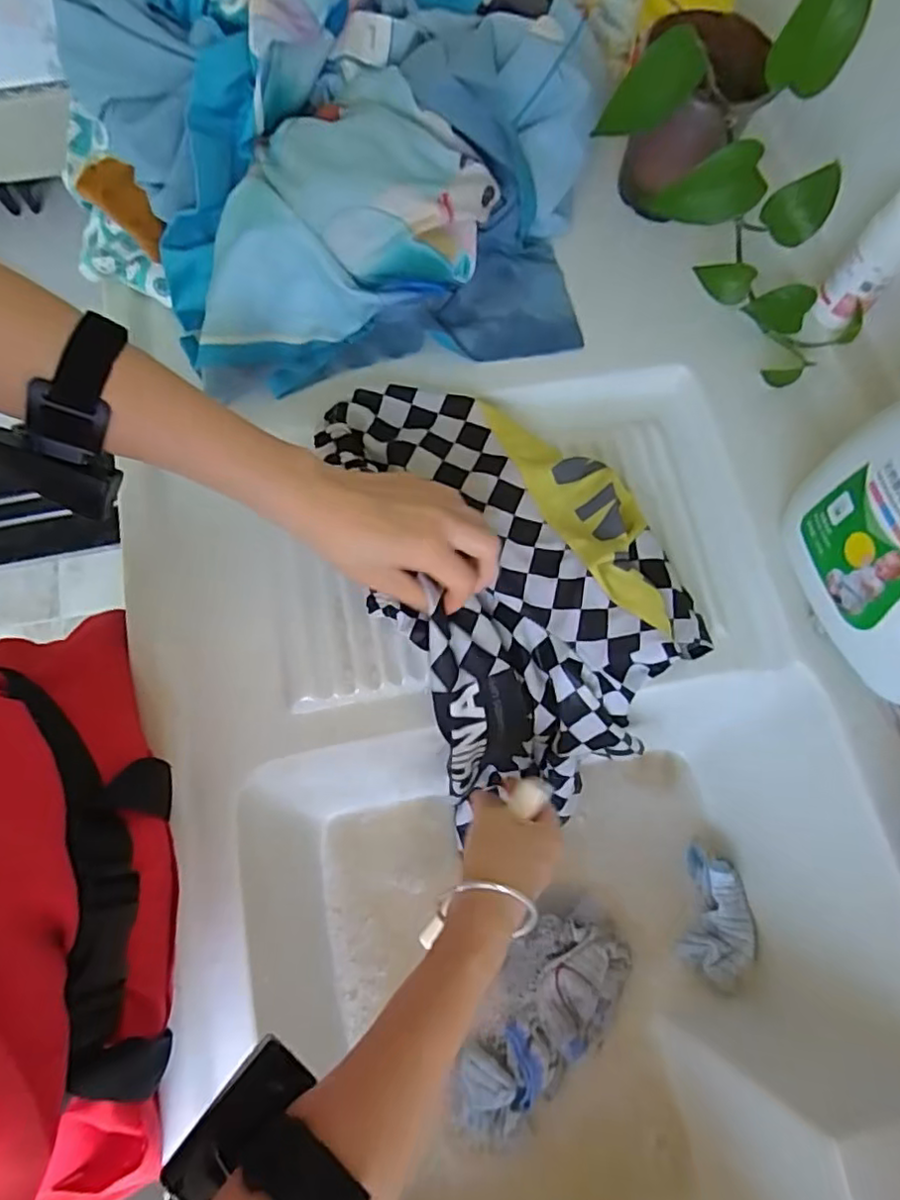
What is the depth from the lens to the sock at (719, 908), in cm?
55.4
